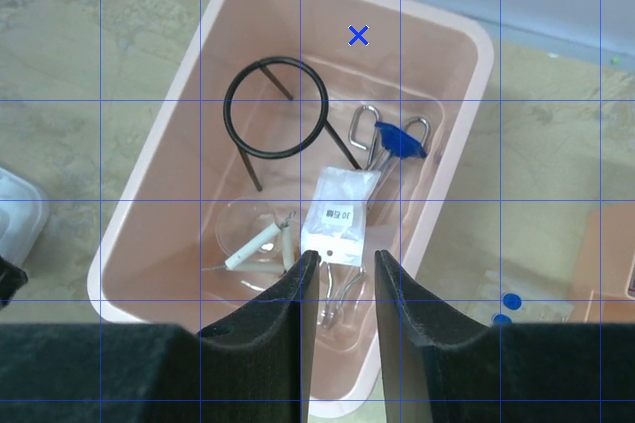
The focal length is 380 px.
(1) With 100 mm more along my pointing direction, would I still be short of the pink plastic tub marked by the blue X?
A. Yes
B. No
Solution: A. Yes
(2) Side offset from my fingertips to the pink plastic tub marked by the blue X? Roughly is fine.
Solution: right 9 mm
